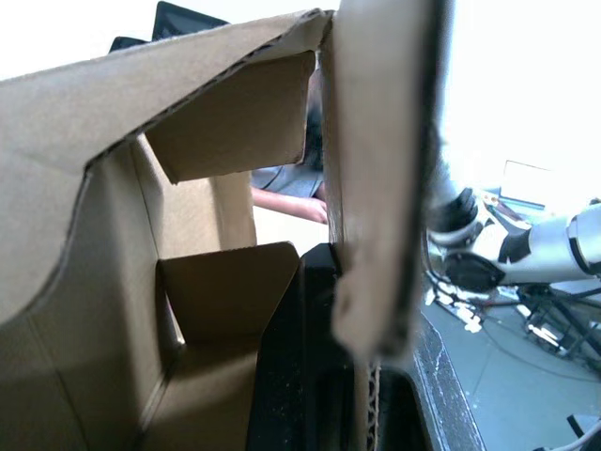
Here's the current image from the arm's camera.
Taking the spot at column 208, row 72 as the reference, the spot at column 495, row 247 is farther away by 31 cm.
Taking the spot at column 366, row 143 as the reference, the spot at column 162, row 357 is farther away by 9 cm.
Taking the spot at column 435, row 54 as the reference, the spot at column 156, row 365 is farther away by 11 cm.
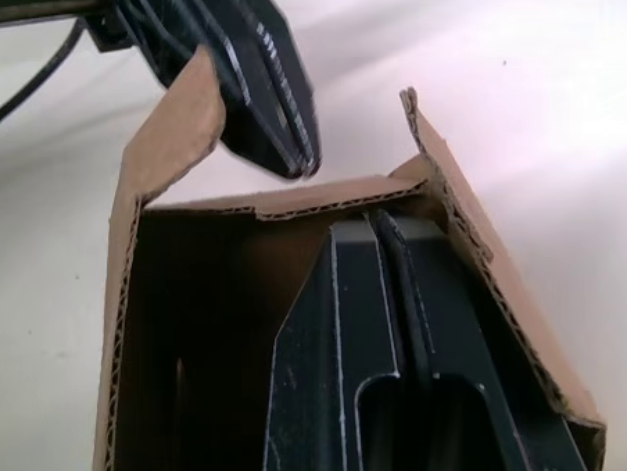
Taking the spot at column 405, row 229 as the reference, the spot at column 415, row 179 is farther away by 3 cm.
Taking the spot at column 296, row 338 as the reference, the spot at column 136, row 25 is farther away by 7 cm.
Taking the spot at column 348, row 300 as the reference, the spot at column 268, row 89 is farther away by 5 cm.
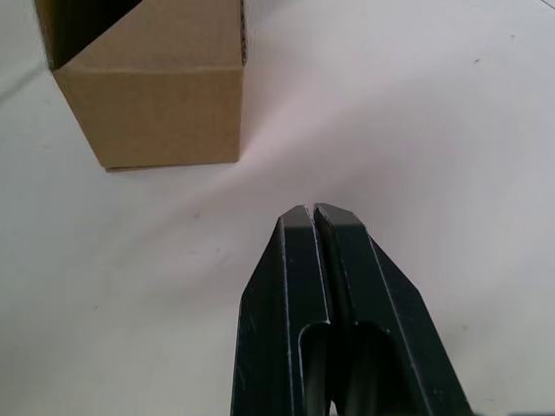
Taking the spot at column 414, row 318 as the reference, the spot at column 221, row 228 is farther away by 10 cm.
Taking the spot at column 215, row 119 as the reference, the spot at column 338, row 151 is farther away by 3 cm.
